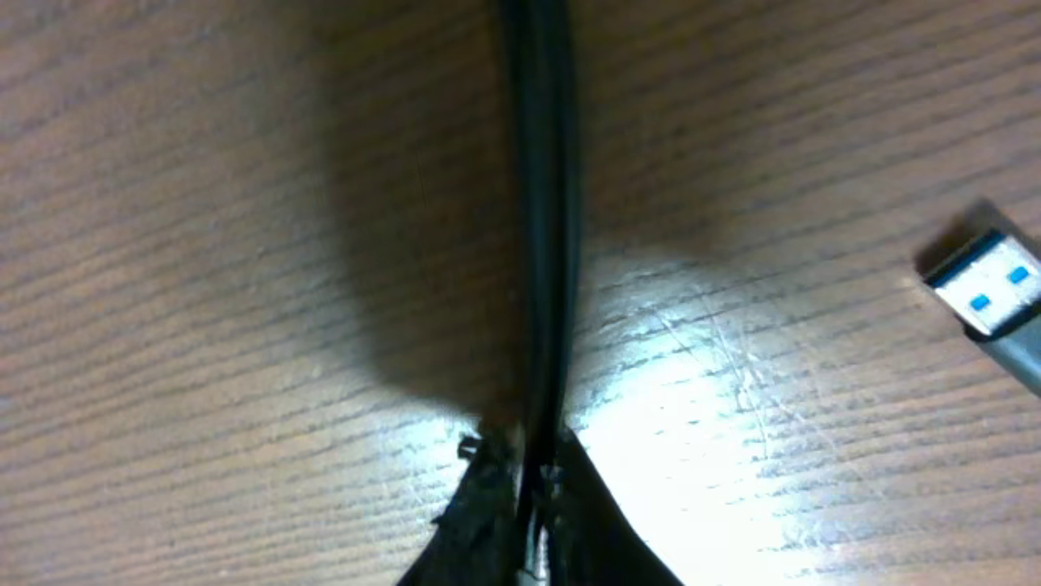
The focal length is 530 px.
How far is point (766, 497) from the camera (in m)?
0.104
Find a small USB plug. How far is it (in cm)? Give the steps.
Location: (984, 279)
Edges: (965, 247), (1015, 315)
Size in pixels = √((1015 − 965)² + (315 − 247)²) = 84 px
Actual size ≈ 1.3 cm
Depth = focal length × actual size / size in pixels = 530 × 1.3 / 84 = 8.2 cm
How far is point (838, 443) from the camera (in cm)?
9.9
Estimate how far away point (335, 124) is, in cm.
8.2
